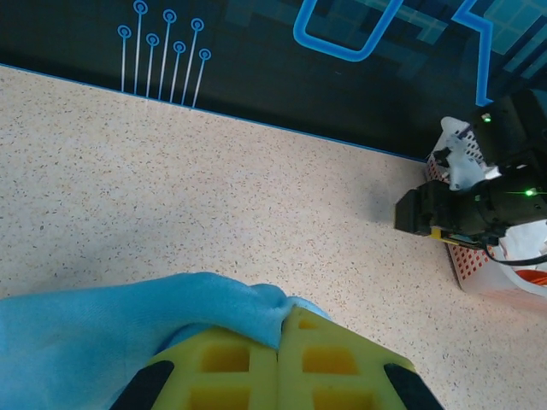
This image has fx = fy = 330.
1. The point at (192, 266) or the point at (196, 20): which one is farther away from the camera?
the point at (196, 20)
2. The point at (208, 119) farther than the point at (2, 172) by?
17.1 centimeters
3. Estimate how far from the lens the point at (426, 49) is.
51.7 centimeters
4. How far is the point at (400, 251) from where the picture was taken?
51.6 centimeters
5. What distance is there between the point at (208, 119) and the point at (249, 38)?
13.5 centimeters
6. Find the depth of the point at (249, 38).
47.9 centimeters
